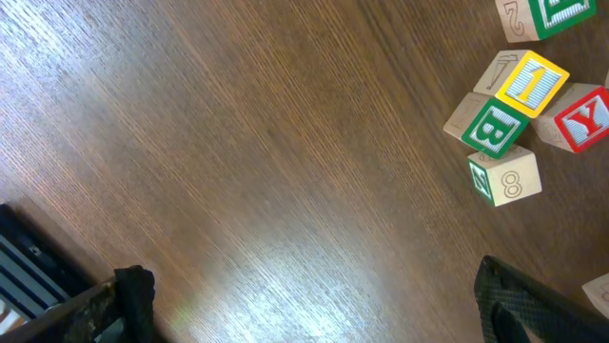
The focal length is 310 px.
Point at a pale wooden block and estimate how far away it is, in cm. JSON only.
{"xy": [470, 106], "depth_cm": 19.9}
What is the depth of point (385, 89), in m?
0.214
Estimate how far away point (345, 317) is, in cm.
28.5
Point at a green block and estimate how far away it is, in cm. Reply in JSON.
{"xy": [498, 125], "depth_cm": 18.8}
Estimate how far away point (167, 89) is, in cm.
22.3
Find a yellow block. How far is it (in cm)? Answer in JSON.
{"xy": [538, 77], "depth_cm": 17.8}
